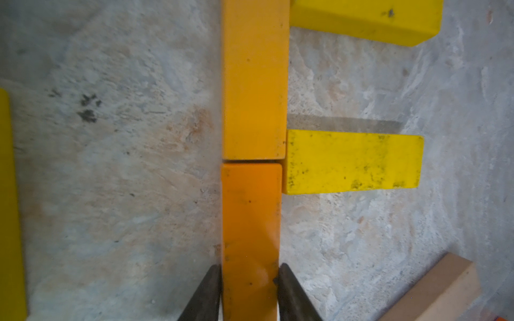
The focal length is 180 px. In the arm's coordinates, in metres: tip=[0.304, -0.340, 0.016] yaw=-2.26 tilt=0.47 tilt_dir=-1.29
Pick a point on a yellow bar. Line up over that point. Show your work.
Yellow bar: at (353, 162)
Where the gripper would land: (249, 269)
Offset right in the image ≈ 0.053 m
Offset up in the image ≈ 0.052 m
Image right, in the arm's axes = (cos(yaw), sin(yaw)) = (cos(-2.26), sin(-2.26)) = (-0.636, -0.772)
Image up, in the arm's axes = (-sin(yaw), cos(yaw)) = (0.772, -0.636)
Move = offset right × image right + offset up × image up = 0.053 × (-0.636, -0.772) + 0.052 × (0.772, -0.636) = (0.006, -0.074) m
Target = tip + move = (0.304, -0.340) + (0.006, -0.074) = (0.310, -0.414) m
Distance to move = √(0.006² + (-0.074)²) = 0.074 m
Already lined up (within 0.02 m)? 0.074 ≥ 0.02, so no
